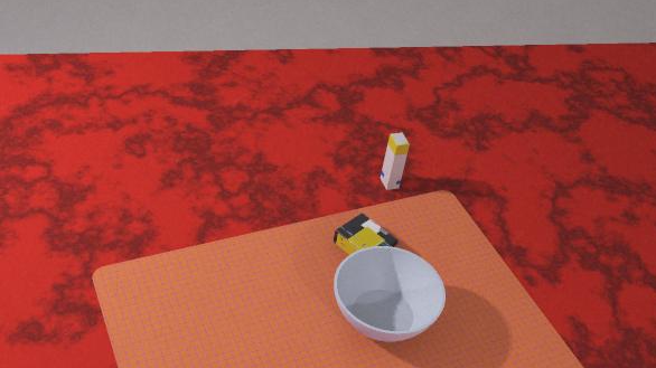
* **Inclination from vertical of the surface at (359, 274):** 30°
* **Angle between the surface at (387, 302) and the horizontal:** 0°
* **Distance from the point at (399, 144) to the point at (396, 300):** 210 millimeters
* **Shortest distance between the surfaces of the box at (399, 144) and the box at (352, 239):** 81 millimeters
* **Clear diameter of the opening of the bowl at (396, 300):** 119 millimeters
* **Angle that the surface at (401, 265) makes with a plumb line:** 24°
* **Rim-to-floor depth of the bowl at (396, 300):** 47 millimeters
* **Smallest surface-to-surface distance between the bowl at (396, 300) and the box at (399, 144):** 154 millimeters
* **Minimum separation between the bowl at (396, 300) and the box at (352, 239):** 14 millimeters
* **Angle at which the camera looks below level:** 42°
